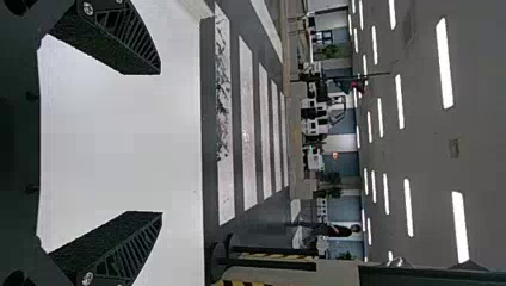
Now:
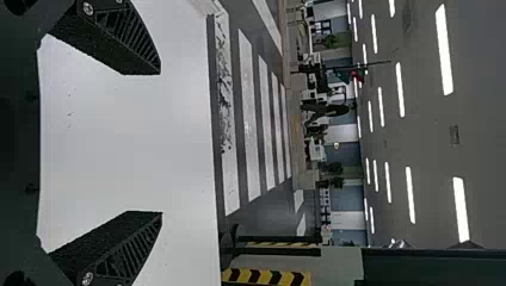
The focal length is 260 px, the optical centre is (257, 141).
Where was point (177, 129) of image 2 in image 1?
[160, 139]
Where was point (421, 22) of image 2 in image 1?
[422, 34]
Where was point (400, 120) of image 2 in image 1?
[399, 132]
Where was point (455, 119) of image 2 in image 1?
[455, 133]
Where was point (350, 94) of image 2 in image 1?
[349, 104]
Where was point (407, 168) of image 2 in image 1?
[405, 180]
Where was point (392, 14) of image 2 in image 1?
[392, 26]
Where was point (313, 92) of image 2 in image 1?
[312, 101]
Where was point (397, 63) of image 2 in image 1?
[398, 75]
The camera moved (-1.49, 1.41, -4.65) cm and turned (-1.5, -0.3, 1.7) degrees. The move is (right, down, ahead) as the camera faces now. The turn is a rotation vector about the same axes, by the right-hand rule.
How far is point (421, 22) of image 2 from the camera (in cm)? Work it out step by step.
In image 1: (422, 34)
Lens distortion: small
With the camera's turn undone = (422, 34) rotated by (1.5, 0.3, -1.7) degrees = (422, 21)
Disparity in x = 422 - 421 = 1 px, too small to triangulate
Depth by eye ≈ 442.3 cm
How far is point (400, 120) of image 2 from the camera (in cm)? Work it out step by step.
In image 1: (399, 132)
Lens distortion: small
With the camera's turn undone = (399, 132) rotated by (1.5, 0.3, -1.7) degrees = (401, 121)
Disparity in x = 401 - 400 = 1 px, too small to triangulate
Depth by eye ≈ 623.6 cm
